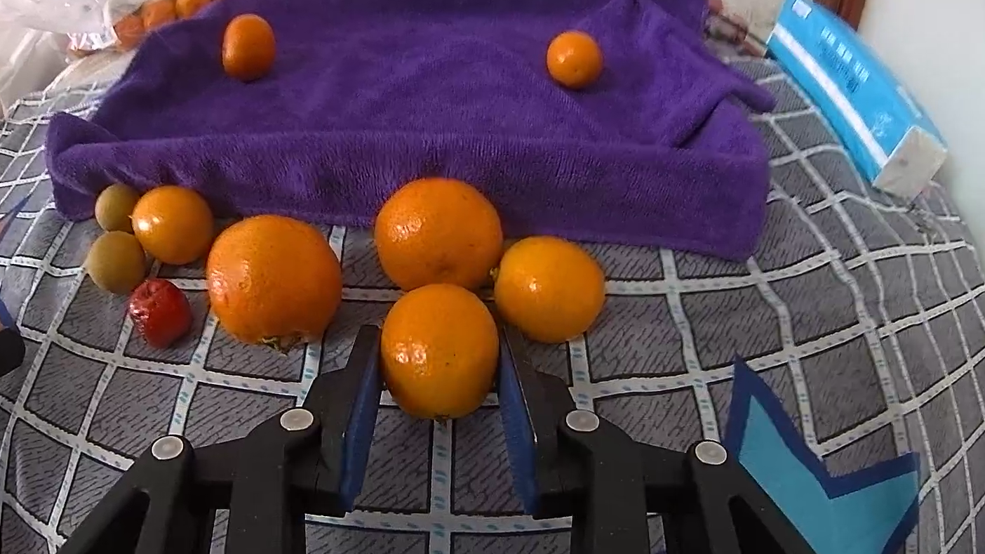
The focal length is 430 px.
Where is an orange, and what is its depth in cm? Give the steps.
Position in the image: (437, 333)
Endpoints: (381, 351), (499, 351)
Apparent size = 499 - 381 = 118 px
Real size ≈ 2.9 cm
Distance from the camera = focal length * real size / apparent size = 430 * 2.9 / 118 = 10.6 cm
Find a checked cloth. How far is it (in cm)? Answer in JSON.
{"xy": [711, 312], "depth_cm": 13.3}
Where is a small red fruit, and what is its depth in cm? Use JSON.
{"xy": [161, 302], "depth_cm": 12.5}
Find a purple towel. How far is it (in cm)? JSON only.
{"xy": [431, 117], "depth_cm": 20.5}
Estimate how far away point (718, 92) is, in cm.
16.3
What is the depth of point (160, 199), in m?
0.14
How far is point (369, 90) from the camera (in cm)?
22.3
